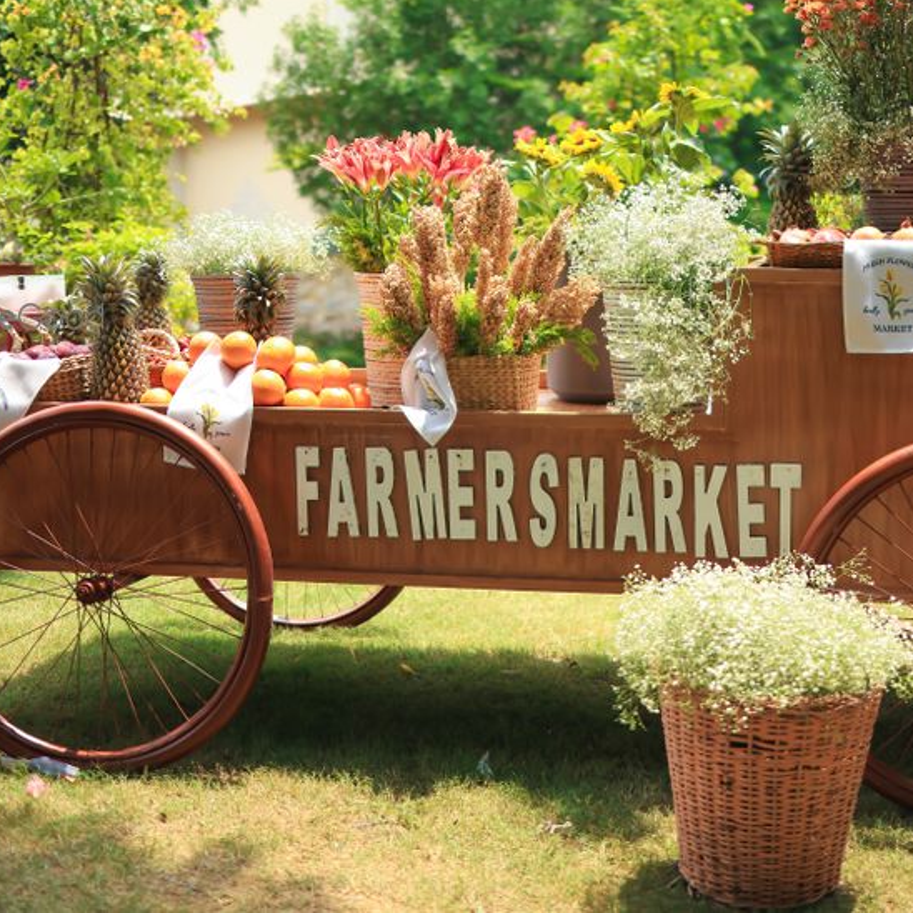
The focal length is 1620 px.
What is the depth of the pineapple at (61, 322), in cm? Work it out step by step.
Edge pixels: (74, 293), (74, 344)
Actual size ≈ 16.0 cm
Apparent size = 344 - 293 = 51 px
Distance = focal length * actual size / apparent size = 1620 * 16.0 / 51 = 508.2 cm
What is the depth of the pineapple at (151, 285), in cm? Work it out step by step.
Edge pixels: (150, 250), (151, 328)
Actual size ≈ 25.9 cm
Apparent size = sqrt((151 - 150)^2 + (328 - 250)^2) = 78 px
Distance = focal length * actual size / apparent size = 1620 * 25.9 / 78 = 537.9 cm
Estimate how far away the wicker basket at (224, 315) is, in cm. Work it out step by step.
Edge pixels: (195, 305), (297, 306)
Actual size ≈ 34.4 cm
Apparent size = sqrt((297 - 195)^2 + (306 - 305)^2) = 102 px
Distance = focal length * actual size / apparent size = 1620 * 34.4 / 102 = 546.4 cm
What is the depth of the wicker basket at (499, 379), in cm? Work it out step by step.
Edge pixels: (450, 382), (541, 380)
Actual size ≈ 25.8 cm
Apparent size = sqrt((541 - 450)^2 + (382 - 380)^2) = 91 px
Distance = focal length * actual size / apparent size = 1620 * 25.8 / 91 = 459.3 cm
